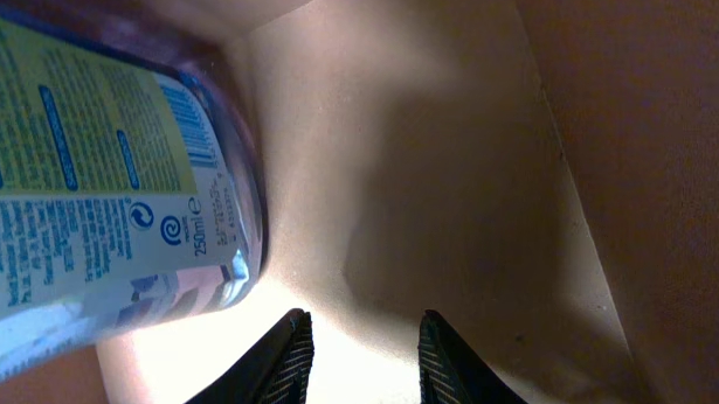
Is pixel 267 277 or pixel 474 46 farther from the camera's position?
pixel 267 277

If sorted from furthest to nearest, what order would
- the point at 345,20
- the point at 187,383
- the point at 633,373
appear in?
1. the point at 187,383
2. the point at 345,20
3. the point at 633,373

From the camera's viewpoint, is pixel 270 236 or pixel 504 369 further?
pixel 270 236

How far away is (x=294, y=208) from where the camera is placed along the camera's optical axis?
128mm

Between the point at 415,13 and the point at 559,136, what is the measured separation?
55 mm

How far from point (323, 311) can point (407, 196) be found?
0.155 feet

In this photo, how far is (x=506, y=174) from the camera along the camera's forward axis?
0.106 metres

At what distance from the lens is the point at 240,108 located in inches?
5.27

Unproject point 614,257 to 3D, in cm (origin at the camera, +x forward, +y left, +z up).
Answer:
(9.7, -6.6, -1.4)

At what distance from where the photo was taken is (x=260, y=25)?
13.1 cm

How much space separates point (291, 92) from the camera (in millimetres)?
128

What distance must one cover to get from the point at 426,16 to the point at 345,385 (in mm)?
118

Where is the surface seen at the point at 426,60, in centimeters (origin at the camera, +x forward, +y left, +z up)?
(11.3, -2.0, 4.2)

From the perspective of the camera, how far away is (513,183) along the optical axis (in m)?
0.106

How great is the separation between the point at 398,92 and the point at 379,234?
4.4cm

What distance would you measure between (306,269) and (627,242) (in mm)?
92

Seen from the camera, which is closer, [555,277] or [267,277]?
[555,277]

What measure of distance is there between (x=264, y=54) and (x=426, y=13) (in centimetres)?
5.6

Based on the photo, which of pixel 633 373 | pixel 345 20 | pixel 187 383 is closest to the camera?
pixel 633 373

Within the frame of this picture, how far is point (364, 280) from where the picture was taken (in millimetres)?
120

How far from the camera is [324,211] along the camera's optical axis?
125 mm

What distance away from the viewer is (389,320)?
0.118 m

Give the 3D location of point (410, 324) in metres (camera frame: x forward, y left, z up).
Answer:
(0.116, -0.016, -0.037)
